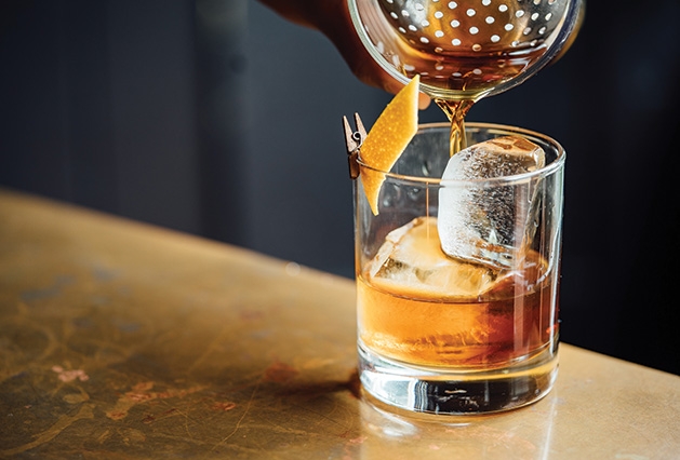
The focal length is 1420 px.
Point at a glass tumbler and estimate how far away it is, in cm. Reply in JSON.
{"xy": [458, 298], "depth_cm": 55.7}
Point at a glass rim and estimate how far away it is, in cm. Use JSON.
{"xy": [480, 180], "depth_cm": 54.4}
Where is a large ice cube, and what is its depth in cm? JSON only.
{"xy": [426, 266], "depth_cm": 56.5}
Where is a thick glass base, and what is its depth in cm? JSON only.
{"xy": [456, 384], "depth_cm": 56.6}
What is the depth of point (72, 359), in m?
0.640
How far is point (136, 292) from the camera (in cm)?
72.1
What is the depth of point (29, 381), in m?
0.618
